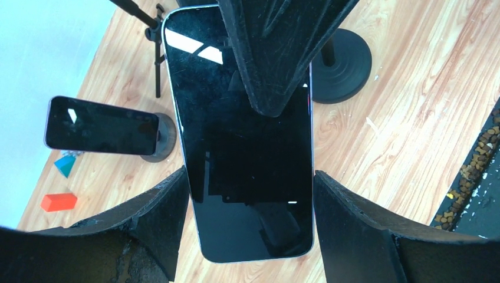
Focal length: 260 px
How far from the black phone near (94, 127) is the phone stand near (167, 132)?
12.4 cm
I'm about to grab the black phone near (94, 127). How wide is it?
6.8 cm
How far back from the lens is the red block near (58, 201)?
50.0 cm
